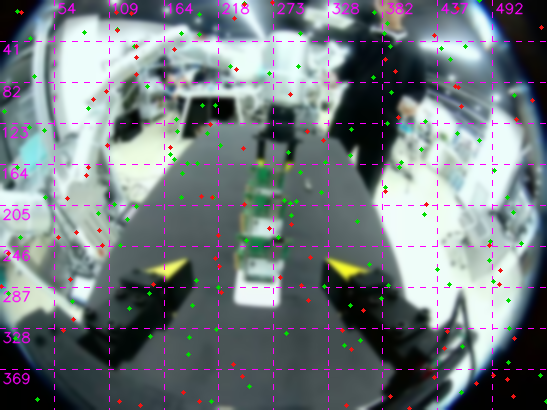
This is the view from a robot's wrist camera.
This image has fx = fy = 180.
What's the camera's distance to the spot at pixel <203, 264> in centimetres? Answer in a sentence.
The distance between the lens and the spot at pixel <203, 264> is 32.1 centimetres.

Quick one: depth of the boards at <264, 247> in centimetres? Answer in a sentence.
From where the picture was taken, the boards at <264, 247> is about 21.6 centimetres away.

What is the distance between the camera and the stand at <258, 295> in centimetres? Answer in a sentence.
The stand at <258, 295> is at a depth of 28.5 centimetres.

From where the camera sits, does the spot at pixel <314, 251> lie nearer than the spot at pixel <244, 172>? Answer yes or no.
yes

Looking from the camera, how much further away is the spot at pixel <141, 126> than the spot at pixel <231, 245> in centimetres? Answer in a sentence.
Measured from the camera, the spot at pixel <141, 126> sits behind the spot at pixel <231, 245> by 235.1 centimetres.

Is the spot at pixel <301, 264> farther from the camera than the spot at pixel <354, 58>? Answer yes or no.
no

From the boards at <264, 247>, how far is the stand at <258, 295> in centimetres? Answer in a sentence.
The Euclidean distance from the boards at <264, 247> to the stand at <258, 295> measures 12.9 centimetres.

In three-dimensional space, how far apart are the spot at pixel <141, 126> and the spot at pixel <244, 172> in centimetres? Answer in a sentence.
Going straight from the spot at pixel <141, 126> to the spot at pixel <244, 172> covers 342.3 centimetres.

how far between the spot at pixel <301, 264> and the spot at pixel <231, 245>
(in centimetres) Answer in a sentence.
Measured in 3D, the distance from the spot at pixel <301, 264> to the spot at pixel <231, 245> is 14.7 centimetres.

